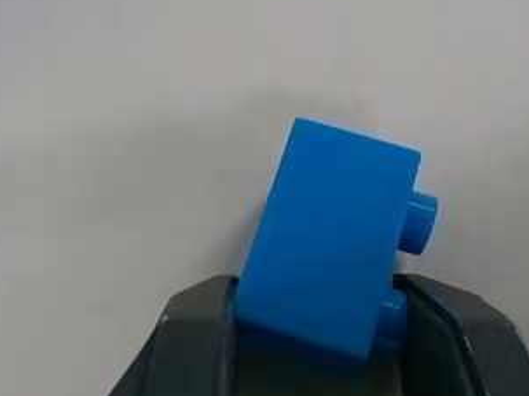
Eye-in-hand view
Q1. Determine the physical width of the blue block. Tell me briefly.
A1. I'd say 18 millimetres.

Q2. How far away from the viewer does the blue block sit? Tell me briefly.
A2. The camera is 91 millimetres from the blue block.

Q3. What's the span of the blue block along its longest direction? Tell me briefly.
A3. Approximately 32 millimetres.

